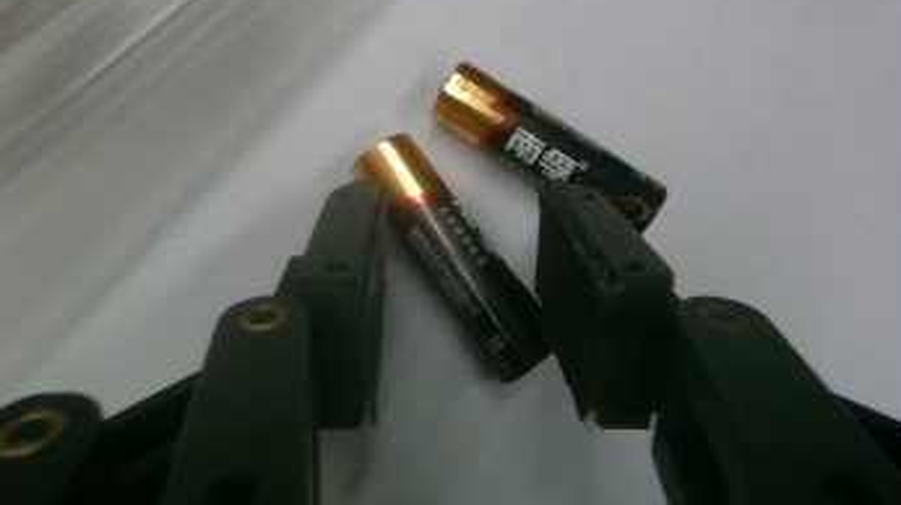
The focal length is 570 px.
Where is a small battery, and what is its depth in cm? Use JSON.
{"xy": [493, 118], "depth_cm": 11.5}
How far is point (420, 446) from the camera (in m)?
0.10
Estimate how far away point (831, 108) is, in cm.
14.6
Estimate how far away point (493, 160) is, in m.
0.13
